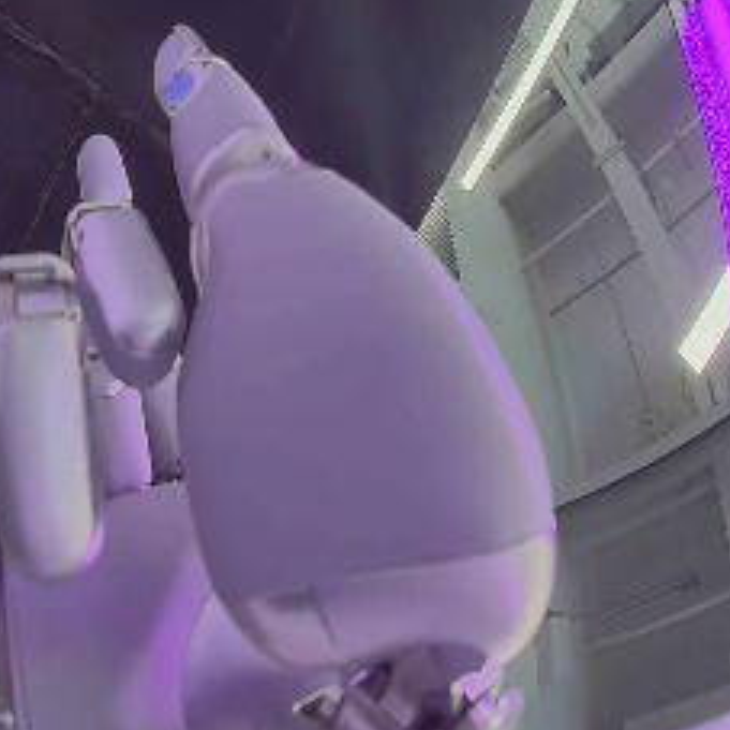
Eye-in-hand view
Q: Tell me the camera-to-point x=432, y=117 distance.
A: About 124 cm from the camera.
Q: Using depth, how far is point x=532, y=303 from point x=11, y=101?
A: The distance is about 299 cm.
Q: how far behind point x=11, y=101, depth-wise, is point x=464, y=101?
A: I'd say 69 cm.
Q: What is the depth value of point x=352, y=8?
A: 96 cm from the camera.
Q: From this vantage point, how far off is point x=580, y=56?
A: Looks like 288 cm.
